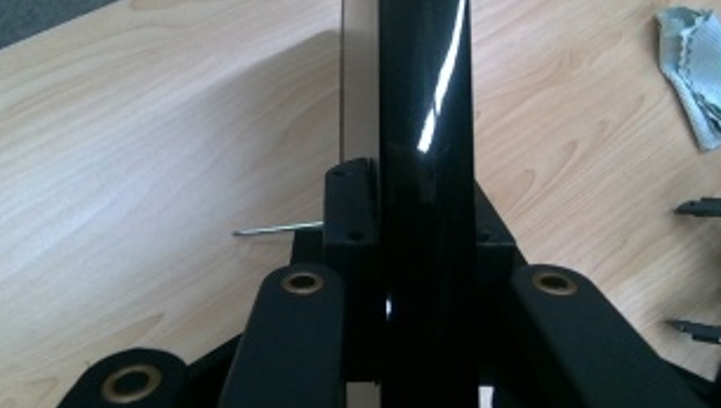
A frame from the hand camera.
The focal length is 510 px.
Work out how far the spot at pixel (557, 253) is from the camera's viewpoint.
It's 417 mm away.

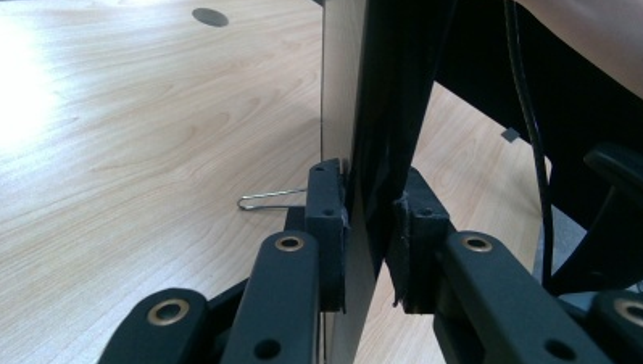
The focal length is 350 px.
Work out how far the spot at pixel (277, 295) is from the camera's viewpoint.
It's 60 mm away.

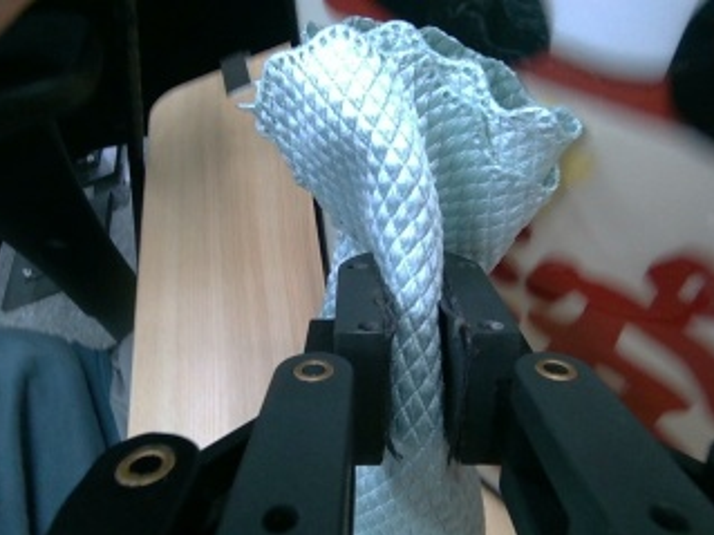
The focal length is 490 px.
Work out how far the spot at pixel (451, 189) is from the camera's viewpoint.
It's 87 mm away.

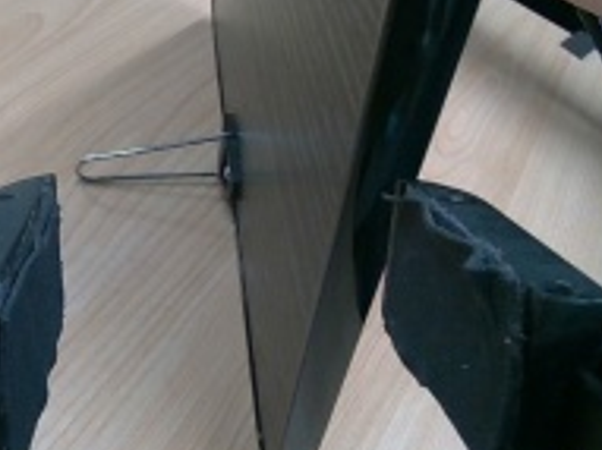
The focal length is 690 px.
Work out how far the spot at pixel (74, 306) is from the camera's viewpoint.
It's 254 mm away.

